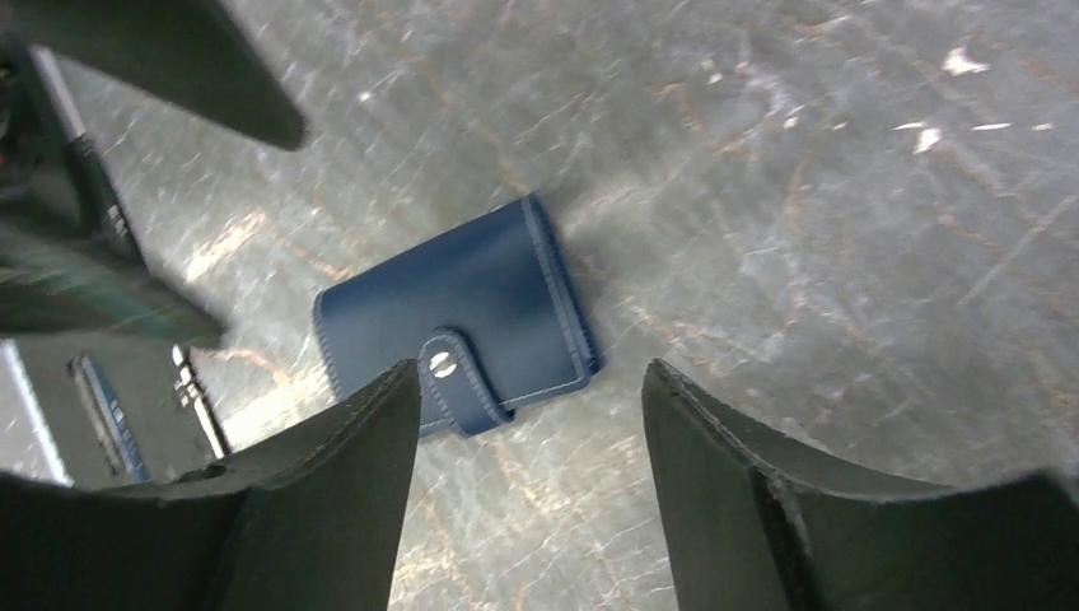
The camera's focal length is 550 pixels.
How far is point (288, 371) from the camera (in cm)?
27.0
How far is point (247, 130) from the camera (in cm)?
16.8
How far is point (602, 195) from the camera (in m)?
0.215
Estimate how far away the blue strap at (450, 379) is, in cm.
21.7
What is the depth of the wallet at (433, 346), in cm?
22.8
